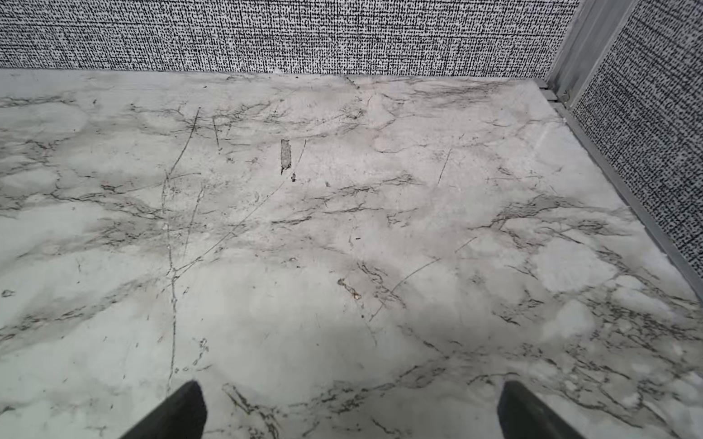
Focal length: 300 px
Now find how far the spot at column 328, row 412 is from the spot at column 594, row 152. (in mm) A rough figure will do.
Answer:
341 mm
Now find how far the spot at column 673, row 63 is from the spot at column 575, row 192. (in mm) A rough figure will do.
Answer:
136 mm
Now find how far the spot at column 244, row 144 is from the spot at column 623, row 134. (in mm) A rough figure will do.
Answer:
375 mm
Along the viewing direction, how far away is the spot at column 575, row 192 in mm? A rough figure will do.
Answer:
266 mm
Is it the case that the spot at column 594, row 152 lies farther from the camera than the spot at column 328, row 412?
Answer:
yep
